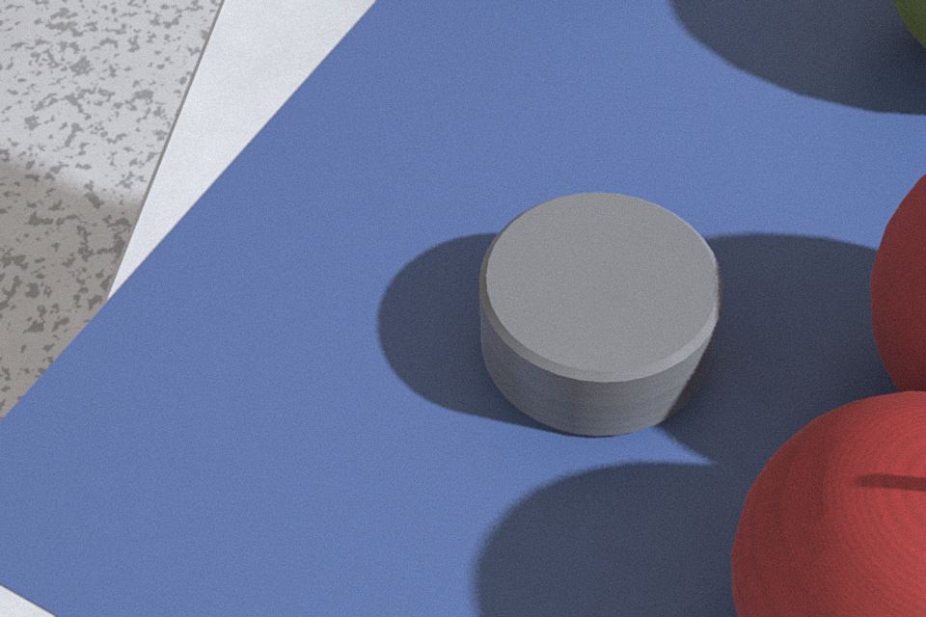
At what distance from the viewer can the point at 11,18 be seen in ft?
4.291

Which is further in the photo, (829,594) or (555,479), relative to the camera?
(555,479)

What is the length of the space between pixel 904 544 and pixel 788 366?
0.089m

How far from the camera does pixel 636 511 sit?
259 millimetres

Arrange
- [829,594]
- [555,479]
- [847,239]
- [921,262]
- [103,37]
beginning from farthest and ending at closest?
[103,37]
[847,239]
[555,479]
[921,262]
[829,594]

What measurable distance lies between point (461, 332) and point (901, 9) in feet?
0.441

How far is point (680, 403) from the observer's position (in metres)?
0.270

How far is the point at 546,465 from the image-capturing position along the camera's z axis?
0.873 feet

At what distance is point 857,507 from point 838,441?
1.4 cm

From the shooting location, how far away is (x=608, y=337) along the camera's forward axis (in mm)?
258

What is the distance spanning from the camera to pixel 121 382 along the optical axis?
0.282 meters

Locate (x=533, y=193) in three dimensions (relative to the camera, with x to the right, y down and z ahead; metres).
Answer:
(0.017, -0.027, 0.312)

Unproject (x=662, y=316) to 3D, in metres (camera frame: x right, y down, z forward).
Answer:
(0.039, 0.002, 0.260)

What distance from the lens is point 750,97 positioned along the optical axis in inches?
12.97

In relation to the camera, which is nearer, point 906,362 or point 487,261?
point 906,362

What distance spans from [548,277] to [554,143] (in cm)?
6.4

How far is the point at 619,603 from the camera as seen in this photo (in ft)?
0.811
